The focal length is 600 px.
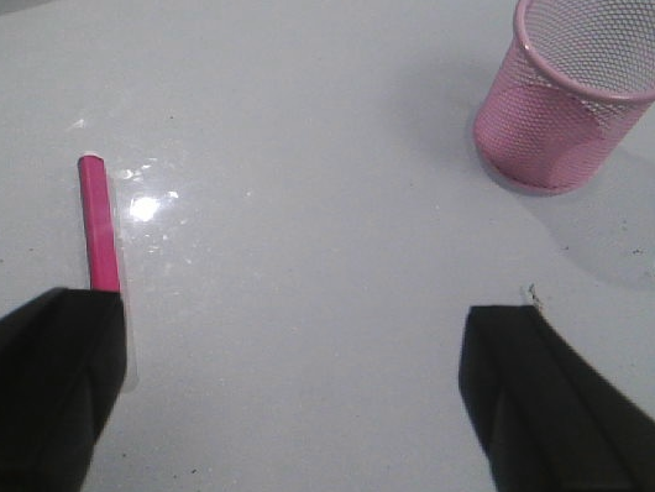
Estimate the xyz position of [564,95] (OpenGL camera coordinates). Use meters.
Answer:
(0.116, 0.074, -0.301)

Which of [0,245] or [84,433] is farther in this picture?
[0,245]

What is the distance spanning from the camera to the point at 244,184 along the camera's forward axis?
0.37m

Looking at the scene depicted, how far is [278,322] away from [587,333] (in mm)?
168

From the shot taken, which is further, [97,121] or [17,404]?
[97,121]

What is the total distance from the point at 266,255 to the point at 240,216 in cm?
3.0

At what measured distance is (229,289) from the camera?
13.54 inches

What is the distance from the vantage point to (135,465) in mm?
305

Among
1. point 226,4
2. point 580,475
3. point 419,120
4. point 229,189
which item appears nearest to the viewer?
point 580,475

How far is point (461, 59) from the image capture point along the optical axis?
0.42 metres

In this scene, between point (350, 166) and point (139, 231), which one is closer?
point (139, 231)

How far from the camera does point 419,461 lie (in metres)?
0.31

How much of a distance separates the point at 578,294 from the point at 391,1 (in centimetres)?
24.3

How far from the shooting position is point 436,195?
374 mm

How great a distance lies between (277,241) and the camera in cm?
35.8

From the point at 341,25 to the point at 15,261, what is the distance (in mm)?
267

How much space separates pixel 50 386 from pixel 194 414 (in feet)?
0.80

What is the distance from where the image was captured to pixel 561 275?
1.168ft

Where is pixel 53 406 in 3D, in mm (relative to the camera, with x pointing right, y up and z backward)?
(-36, -21, -80)

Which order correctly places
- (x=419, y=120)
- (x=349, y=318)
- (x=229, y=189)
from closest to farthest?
(x=349, y=318) < (x=229, y=189) < (x=419, y=120)

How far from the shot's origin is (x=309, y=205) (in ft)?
1.21

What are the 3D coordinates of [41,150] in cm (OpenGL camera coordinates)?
(-18.2, 6.1, -37.7)

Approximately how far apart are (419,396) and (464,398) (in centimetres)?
22.3
